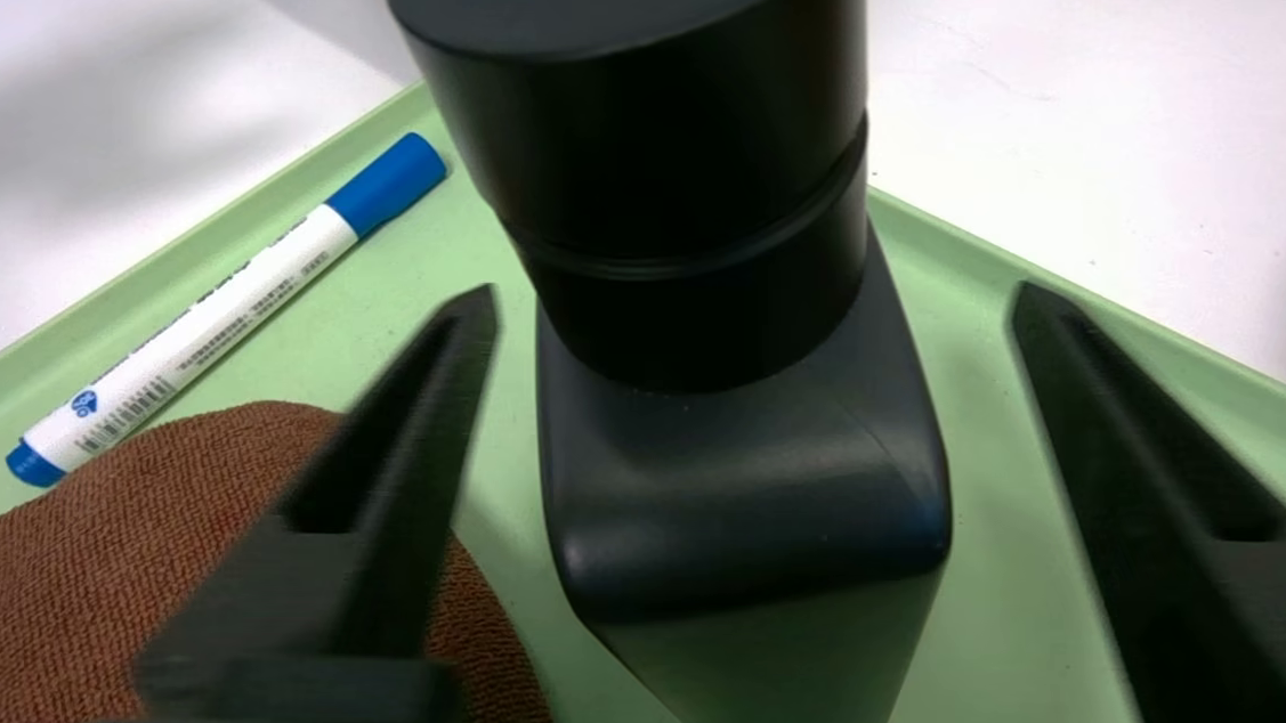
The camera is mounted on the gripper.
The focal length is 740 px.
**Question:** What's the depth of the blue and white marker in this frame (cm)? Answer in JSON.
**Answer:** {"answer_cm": 19.8}

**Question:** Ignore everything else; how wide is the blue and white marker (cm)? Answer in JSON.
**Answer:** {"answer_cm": 1.6}

